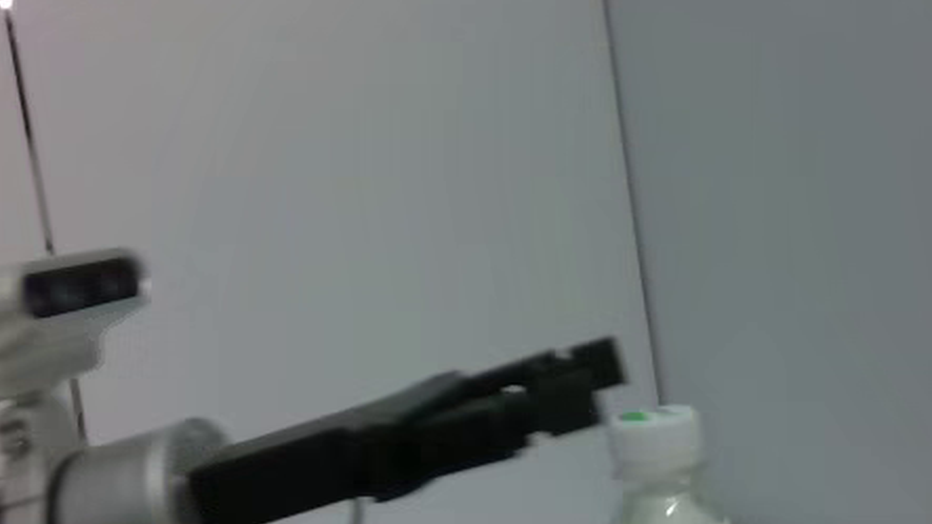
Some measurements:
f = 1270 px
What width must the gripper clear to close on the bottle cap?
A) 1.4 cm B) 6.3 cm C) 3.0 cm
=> C) 3.0 cm
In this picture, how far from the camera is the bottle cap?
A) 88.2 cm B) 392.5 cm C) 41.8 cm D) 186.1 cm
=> C) 41.8 cm
